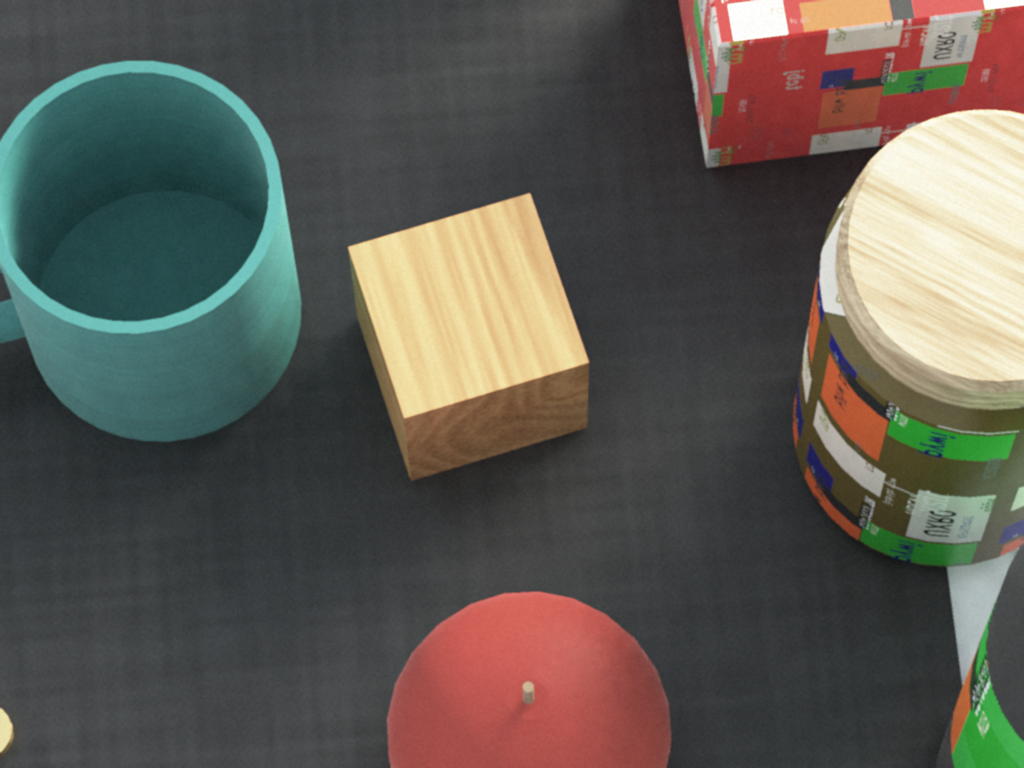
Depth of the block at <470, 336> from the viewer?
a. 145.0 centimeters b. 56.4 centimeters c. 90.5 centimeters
c
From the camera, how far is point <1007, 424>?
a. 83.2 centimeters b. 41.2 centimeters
a
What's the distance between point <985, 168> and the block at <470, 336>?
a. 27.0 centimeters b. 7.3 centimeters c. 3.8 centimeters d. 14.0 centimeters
d
